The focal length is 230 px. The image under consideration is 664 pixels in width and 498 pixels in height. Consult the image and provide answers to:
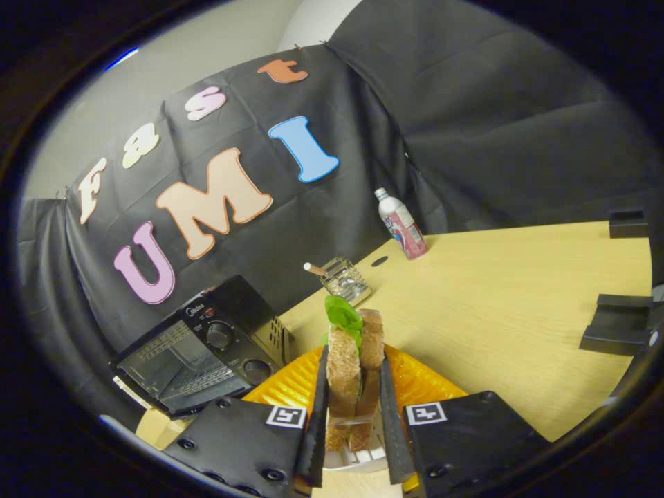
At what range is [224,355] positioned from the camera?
9.20 inches

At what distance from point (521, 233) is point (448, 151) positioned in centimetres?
53.1

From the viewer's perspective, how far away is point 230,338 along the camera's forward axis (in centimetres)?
24.6

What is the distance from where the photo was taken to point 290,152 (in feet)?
2.570

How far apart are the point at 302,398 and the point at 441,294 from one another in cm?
28.5

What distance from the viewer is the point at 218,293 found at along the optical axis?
0.925ft

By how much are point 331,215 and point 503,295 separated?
677 mm

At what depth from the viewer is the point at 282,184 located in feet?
2.567

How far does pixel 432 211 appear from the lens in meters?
0.874

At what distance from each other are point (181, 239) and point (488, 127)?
1118mm

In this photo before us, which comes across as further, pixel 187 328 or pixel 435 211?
pixel 435 211

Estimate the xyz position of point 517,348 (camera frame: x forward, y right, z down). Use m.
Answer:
(0.129, 0.160, 0.099)

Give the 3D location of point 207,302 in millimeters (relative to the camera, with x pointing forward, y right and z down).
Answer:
(247, -158, 74)

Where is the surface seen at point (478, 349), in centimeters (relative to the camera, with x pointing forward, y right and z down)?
(16.2, 13.8, 11.0)

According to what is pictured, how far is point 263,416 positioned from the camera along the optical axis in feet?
0.186

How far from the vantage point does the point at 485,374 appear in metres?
0.130

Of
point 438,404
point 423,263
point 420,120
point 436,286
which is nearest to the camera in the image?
point 438,404

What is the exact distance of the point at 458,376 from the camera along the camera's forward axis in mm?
148

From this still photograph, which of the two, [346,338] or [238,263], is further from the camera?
[238,263]

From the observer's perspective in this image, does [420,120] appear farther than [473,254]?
Yes

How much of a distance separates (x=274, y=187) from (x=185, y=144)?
48.6cm

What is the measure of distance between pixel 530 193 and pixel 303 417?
0.780 meters

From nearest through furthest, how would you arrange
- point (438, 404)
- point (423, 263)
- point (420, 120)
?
point (438, 404) < point (423, 263) < point (420, 120)
